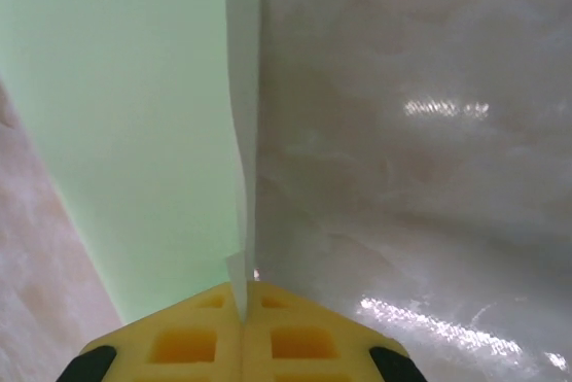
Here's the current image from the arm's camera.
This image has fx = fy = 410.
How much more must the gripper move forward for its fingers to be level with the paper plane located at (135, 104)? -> 87 millimetres
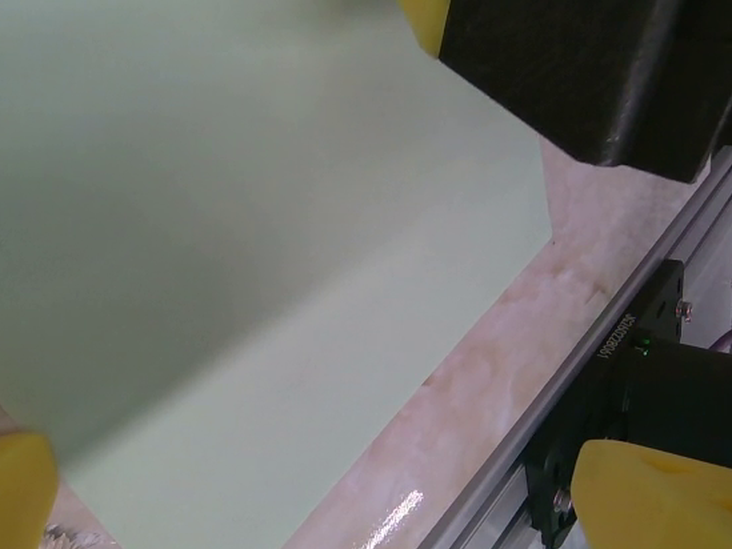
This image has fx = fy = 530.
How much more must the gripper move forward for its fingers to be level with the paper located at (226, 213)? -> 38 millimetres
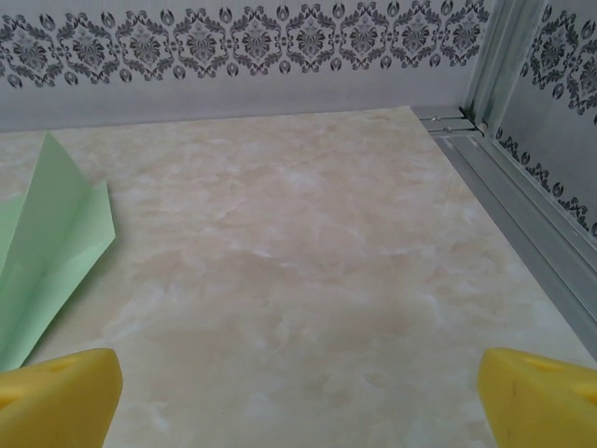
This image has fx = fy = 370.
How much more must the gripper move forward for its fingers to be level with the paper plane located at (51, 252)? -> 147 millimetres
